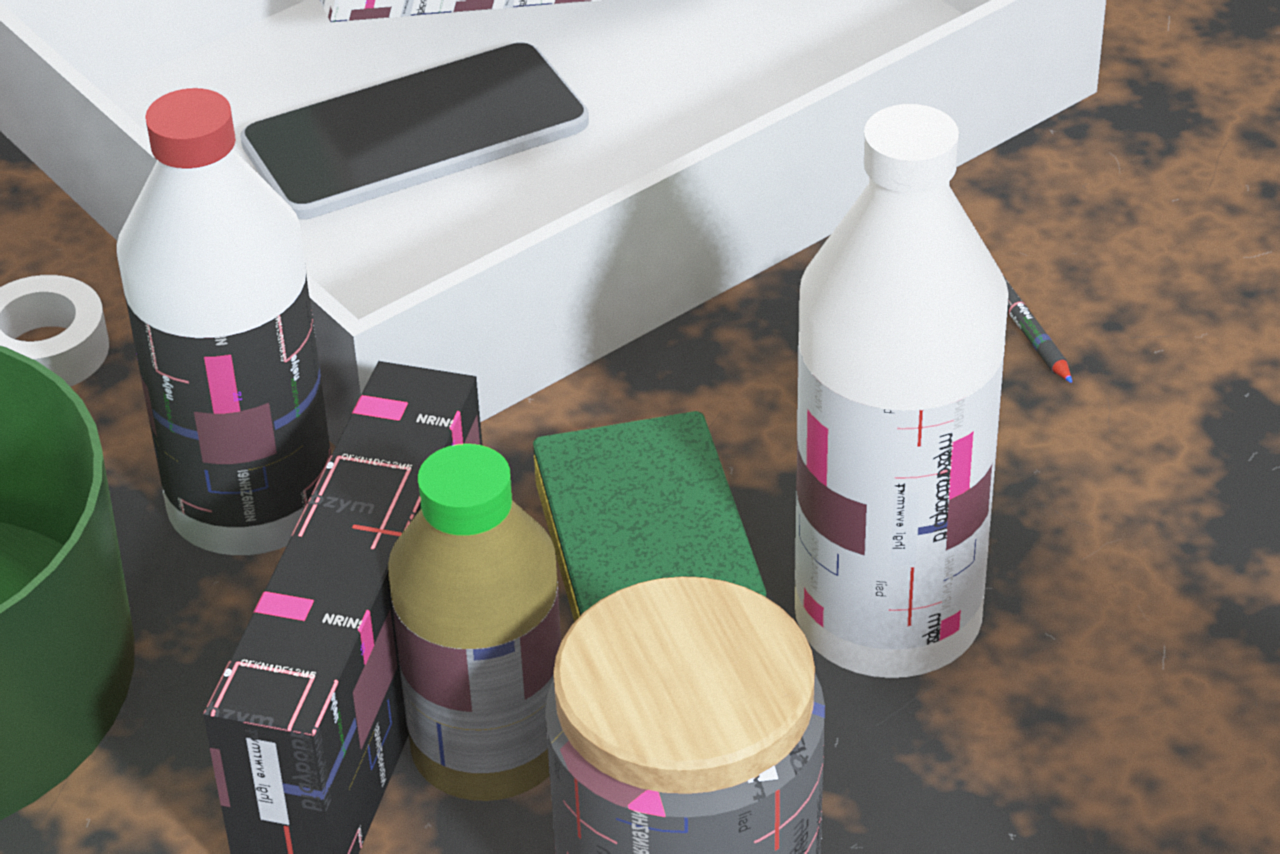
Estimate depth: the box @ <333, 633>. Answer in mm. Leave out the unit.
946

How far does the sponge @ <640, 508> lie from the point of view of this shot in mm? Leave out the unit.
1075

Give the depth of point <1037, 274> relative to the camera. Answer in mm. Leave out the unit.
1207

